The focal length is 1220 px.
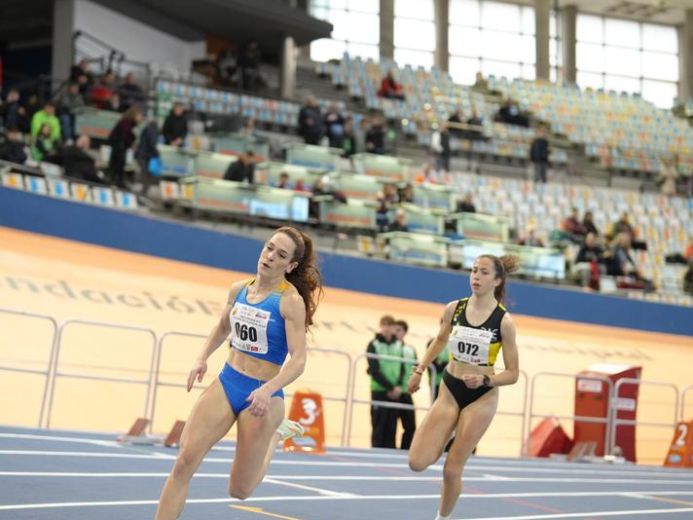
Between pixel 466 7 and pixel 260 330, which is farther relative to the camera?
pixel 466 7

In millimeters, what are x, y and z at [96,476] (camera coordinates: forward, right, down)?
(9257, -1914, 1660)

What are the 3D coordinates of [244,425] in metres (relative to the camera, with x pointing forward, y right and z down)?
(6.15, -0.52, 0.84)

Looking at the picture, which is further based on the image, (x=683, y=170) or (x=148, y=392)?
(x=683, y=170)

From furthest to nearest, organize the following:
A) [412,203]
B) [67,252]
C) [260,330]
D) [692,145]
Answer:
1. [692,145]
2. [412,203]
3. [67,252]
4. [260,330]

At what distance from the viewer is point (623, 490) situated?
40.8 feet

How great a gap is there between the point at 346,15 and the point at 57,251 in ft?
96.2

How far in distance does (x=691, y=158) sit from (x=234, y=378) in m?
35.5

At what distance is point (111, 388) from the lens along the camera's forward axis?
1477 centimetres

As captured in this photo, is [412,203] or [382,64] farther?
[382,64]

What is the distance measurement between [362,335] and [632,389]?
500 centimetres

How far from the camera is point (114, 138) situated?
2252 cm

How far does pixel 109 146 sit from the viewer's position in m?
23.6

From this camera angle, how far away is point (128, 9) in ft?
101

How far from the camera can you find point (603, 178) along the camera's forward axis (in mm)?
37857

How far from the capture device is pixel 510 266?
27.5 ft

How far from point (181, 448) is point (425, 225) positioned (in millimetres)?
19929

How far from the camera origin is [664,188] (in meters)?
36.7

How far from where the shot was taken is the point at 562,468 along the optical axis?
47.4 ft

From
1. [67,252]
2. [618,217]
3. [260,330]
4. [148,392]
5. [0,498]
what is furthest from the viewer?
[618,217]

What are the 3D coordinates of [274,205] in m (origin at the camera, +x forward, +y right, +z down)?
(23.24, -1.37, -1.03)

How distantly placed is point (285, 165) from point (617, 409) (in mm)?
10088

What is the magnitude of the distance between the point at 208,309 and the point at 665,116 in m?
29.3
